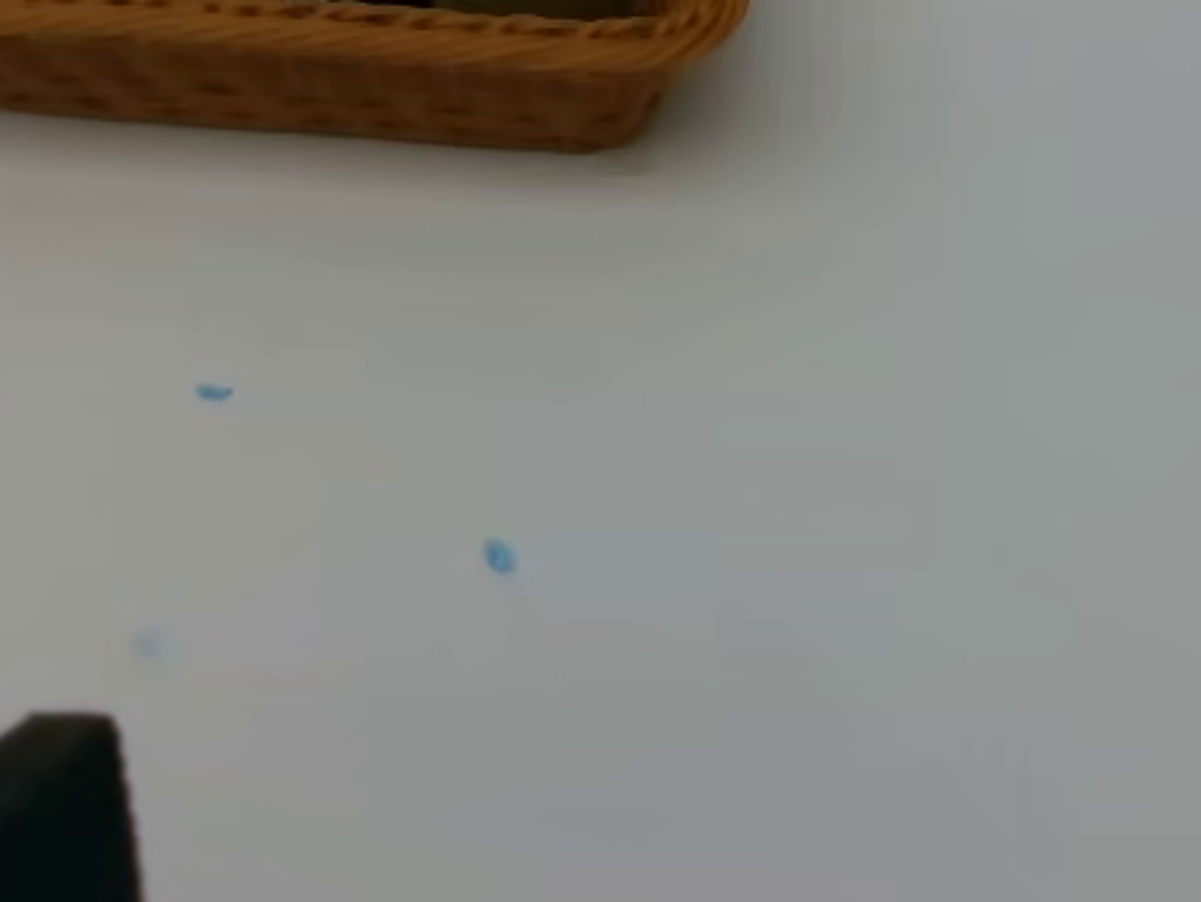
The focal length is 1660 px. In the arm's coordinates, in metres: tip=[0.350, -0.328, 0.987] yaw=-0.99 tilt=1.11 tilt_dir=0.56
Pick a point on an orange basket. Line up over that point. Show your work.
Orange basket: at (303, 56)
Spot straight below the gripper: below the image
Gap right in the image ~ -0.121 m
Gap up in the image ~ 0.355 m
Image right, in the arm's axes = (cos(yaw), sin(yaw)) = (cos(-0.99), sin(-0.99)) = (0.549, -0.836)
Image up, in the arm's axes = (-sin(yaw), cos(yaw)) = (0.836, 0.549)
Move = gap right * image right + gap up * image up = -0.121 * (0.549, -0.836) + 0.355 * (0.836, 0.549) = (0.230, 0.296) m
Target = tip + move = (0.350, -0.328) + (0.230, 0.296) = (0.580, -0.032) m
Distance to move = sqrt(0.230**2 + 0.296**2) = 0.375 m
Lined up before moving (within 0.02 m)? 0.375 >= 0.02, so no
